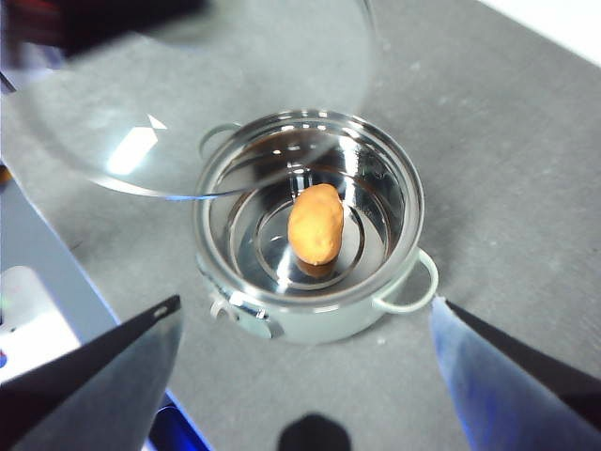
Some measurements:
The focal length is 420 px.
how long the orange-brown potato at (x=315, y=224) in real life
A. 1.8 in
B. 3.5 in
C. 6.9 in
B. 3.5 in
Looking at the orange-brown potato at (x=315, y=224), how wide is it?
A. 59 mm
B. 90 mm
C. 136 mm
A. 59 mm
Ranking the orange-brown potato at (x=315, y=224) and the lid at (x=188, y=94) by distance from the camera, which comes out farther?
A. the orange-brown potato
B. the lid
B. the lid
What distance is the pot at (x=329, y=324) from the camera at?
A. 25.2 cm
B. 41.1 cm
B. 41.1 cm
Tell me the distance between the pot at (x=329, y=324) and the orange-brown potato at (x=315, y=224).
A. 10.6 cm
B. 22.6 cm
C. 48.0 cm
A. 10.6 cm
